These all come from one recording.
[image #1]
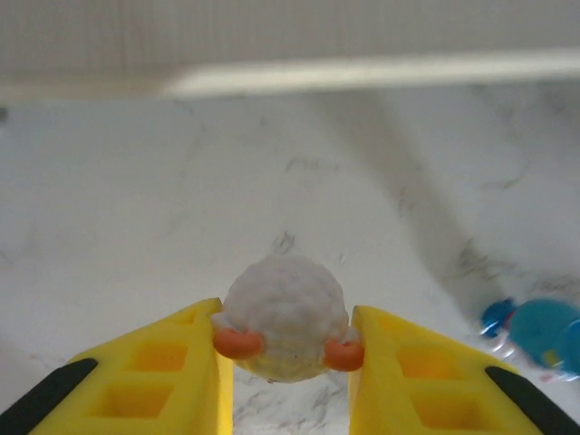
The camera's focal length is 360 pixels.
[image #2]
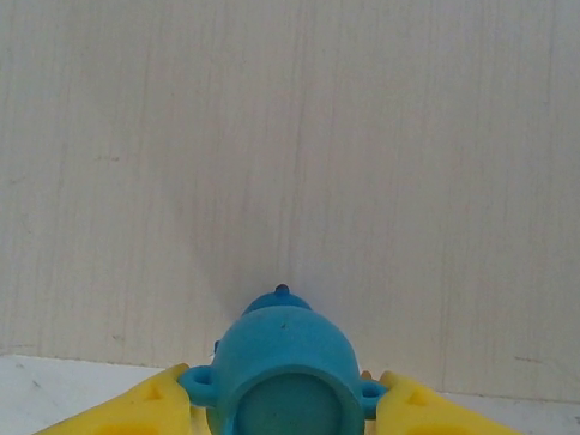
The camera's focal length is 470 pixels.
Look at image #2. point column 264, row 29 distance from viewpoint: 190 millimeters.
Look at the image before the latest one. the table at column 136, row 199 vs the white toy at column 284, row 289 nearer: The white toy.
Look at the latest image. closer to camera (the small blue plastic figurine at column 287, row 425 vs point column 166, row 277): The small blue plastic figurine at column 287, row 425.
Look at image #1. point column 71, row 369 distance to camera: 61 millimeters.
